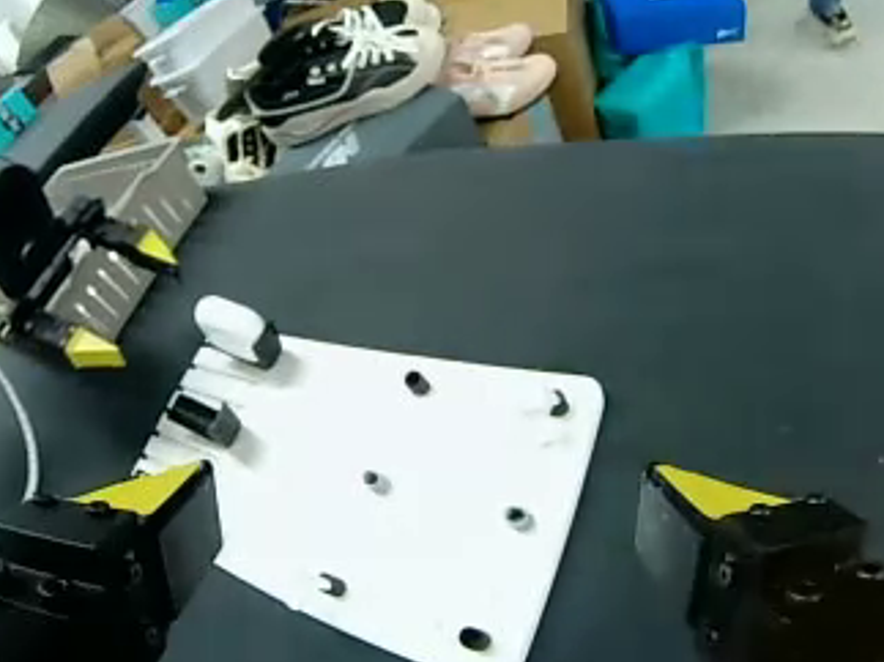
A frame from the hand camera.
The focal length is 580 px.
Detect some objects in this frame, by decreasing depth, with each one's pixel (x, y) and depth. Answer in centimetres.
- cardboard box: [113, 42], 204.4 cm
- pink sneaker: [513, 42], 98.1 cm
- pink sneaker: [491, 88], 88.8 cm
- black sneaker: [368, 67], 77.7 cm
- gray plastic crate: [154, 187], 53.3 cm

